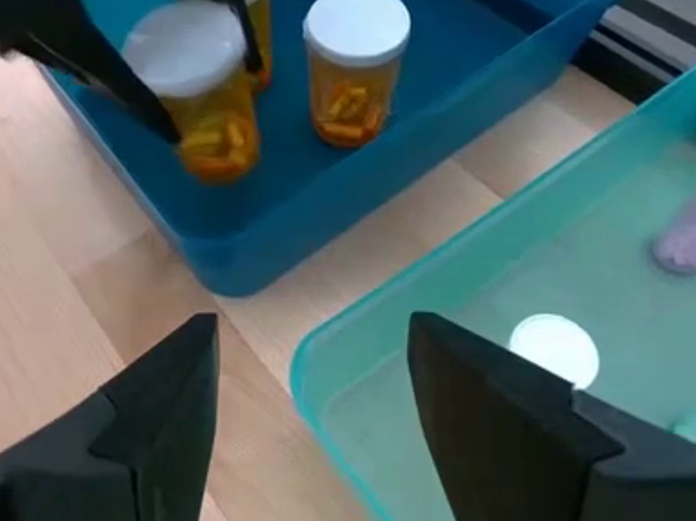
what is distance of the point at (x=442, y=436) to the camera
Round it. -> Somewhere near 9 centimeters.
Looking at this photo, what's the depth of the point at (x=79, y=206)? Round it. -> 28 centimeters, roughly.
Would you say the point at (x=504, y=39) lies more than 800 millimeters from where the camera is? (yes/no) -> no
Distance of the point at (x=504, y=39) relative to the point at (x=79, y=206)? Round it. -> Best guess: 26 centimeters.
